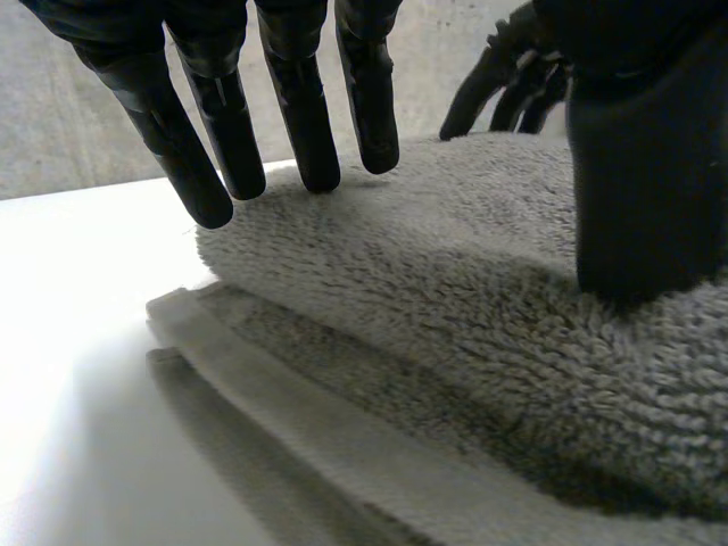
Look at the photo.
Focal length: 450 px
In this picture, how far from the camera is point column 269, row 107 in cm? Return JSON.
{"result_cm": 67.1}

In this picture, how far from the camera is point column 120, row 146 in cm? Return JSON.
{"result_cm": 56.8}

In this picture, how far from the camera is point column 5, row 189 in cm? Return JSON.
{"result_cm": 51.0}

